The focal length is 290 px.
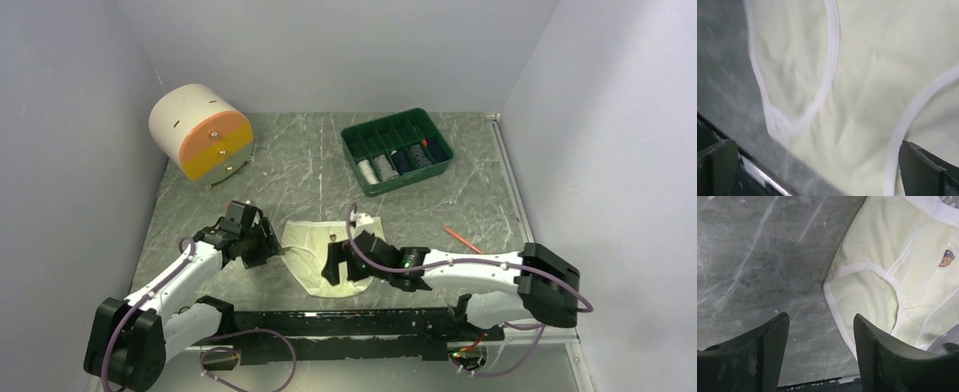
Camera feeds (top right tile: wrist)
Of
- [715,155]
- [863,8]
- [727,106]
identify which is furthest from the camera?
[727,106]

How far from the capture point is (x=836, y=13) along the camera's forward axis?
20.8cm

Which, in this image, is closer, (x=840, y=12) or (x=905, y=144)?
(x=905, y=144)

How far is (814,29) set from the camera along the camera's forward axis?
0.713 ft

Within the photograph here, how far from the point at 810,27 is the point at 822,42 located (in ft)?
0.052

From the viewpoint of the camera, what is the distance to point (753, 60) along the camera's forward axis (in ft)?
0.811

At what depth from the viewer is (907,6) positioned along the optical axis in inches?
7.27

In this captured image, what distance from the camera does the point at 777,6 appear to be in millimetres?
232

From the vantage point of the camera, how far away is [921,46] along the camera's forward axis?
18.2 cm

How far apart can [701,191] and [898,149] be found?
131mm

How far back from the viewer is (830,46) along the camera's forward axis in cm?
21.2

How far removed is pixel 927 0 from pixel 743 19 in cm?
15.2

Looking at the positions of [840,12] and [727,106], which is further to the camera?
[727,106]

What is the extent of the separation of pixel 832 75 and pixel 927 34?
72 millimetres

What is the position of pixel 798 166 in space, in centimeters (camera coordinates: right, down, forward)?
(-2.5, 5.7, 23.4)

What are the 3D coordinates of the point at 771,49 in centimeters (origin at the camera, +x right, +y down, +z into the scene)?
(-4.7, -4.0, 23.7)

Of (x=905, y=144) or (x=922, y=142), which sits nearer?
(x=905, y=144)

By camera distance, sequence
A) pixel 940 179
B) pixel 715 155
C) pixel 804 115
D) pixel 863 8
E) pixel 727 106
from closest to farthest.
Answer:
pixel 940 179 < pixel 715 155 < pixel 863 8 < pixel 804 115 < pixel 727 106

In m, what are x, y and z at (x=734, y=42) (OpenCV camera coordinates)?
(-0.083, -0.050, 0.256)

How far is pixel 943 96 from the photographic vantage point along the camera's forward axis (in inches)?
7.01

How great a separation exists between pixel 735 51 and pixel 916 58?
0.516 ft

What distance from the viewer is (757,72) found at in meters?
0.246

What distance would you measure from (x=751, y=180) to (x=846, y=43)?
151 mm
